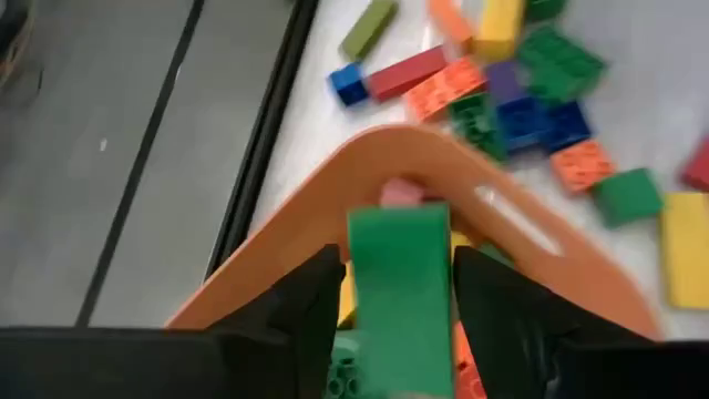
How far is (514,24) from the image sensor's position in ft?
0.951

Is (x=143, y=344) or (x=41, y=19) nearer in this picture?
(x=143, y=344)

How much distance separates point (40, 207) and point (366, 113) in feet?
6.739

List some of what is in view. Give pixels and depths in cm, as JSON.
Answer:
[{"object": "green block", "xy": [400, 290], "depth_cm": 10.7}]

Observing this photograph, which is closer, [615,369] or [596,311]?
[615,369]

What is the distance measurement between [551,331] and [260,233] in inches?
6.86

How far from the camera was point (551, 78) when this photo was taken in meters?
0.271

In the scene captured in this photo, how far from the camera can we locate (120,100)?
171.8 centimetres

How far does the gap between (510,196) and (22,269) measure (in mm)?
2202

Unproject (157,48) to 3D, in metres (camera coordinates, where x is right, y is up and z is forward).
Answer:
(-0.972, 0.754, 1.729)

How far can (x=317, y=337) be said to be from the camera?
0.078m

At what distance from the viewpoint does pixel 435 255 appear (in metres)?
0.104

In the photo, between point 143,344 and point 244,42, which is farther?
point 244,42

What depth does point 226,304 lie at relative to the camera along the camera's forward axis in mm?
231

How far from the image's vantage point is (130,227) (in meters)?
1.498

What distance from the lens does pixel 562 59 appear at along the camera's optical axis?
278mm

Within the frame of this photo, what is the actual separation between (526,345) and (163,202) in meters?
1.635

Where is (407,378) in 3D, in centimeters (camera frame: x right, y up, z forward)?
(1.5, -5.3, 10.8)
